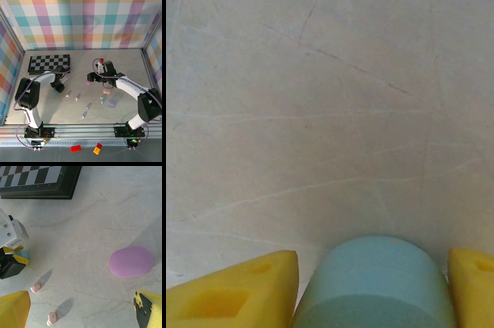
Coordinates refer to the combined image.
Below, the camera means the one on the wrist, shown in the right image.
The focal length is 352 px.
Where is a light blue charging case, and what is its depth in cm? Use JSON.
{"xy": [374, 296], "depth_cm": 6.9}
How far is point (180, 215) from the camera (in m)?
0.103
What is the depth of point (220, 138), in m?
0.091
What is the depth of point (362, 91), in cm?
8.1
